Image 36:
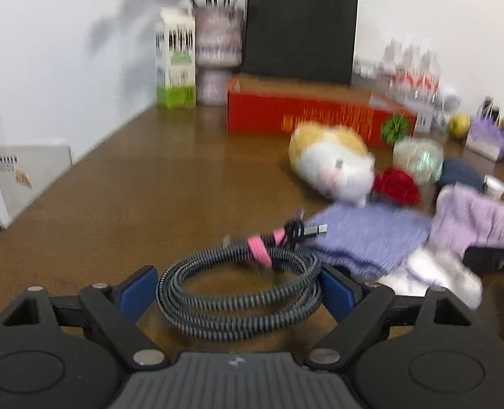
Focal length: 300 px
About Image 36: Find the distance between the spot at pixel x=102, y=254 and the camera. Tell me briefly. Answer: 21 centimetres.
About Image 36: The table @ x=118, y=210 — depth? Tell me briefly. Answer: Somewhere near 26 centimetres.
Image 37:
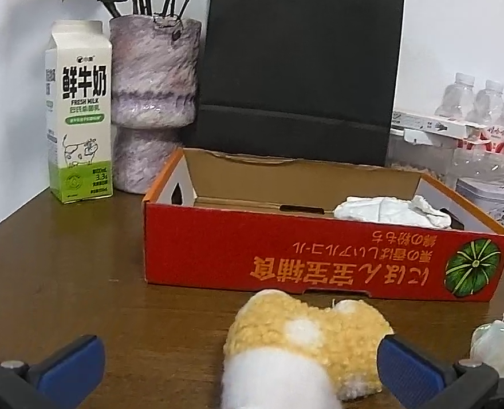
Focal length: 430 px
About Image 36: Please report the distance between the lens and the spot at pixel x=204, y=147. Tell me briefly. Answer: Roughly 42 centimetres from the viewpoint.
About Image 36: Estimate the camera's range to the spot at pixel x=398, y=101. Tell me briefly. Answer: About 67 centimetres from the camera.
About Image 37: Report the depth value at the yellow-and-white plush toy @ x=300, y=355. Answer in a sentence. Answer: It's roughly 19 centimetres from the lens.
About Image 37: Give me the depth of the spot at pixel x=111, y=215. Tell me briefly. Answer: Somewhere near 49 centimetres.
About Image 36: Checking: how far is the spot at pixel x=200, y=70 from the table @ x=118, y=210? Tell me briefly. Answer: 50 centimetres or so.
